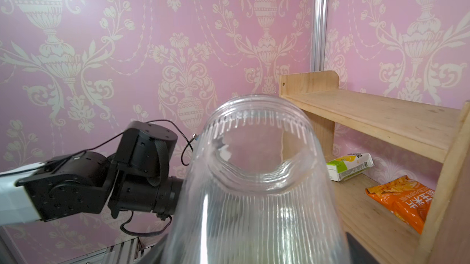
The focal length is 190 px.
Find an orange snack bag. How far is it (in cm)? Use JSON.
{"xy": [403, 195], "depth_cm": 39.3}
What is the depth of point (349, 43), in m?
0.607
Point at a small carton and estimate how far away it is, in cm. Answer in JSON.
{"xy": [349, 165], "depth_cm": 51.4}
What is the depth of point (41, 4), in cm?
42.4
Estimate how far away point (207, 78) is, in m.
0.605
